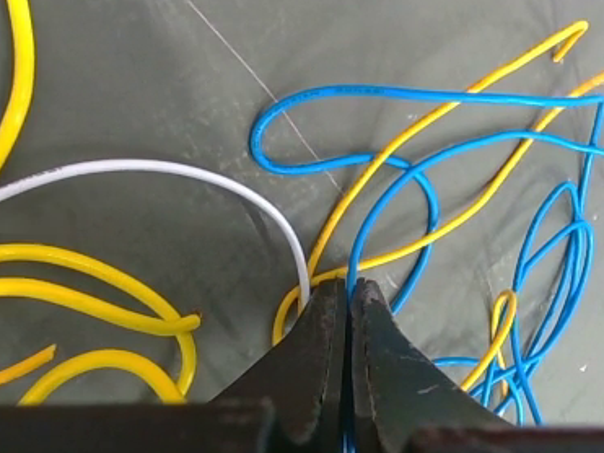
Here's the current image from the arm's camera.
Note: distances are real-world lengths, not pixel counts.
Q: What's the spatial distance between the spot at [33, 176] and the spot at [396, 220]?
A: 0.084m
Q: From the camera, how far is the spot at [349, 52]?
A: 0.133m
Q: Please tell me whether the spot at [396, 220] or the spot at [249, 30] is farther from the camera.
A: the spot at [396, 220]
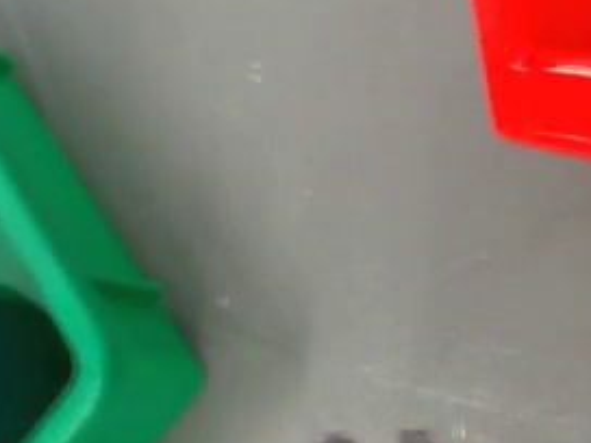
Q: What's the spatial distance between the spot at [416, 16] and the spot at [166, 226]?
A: 0.125m
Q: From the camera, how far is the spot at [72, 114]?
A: 0.391m
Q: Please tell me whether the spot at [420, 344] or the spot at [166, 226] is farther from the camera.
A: the spot at [166, 226]
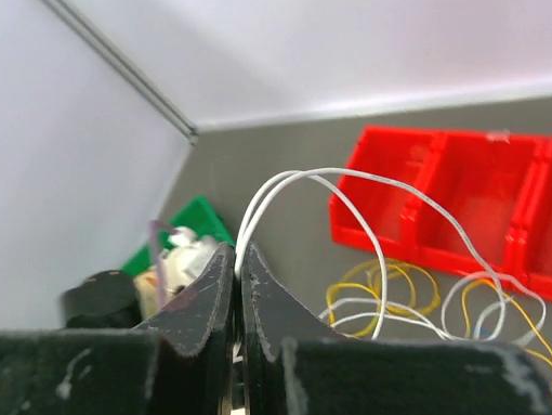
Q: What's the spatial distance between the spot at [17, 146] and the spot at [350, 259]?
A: 0.643m
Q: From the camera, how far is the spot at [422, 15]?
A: 0.610m
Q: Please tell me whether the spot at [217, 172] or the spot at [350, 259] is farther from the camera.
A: the spot at [217, 172]
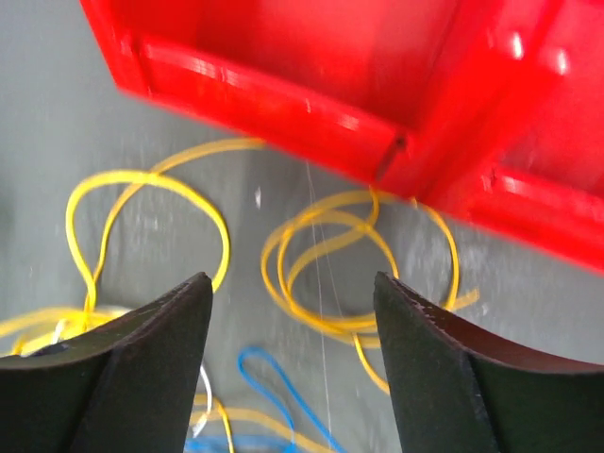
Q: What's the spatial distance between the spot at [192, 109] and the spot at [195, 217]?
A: 0.058m
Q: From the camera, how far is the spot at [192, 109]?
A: 0.134m
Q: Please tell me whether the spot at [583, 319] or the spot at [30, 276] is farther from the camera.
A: the spot at [30, 276]
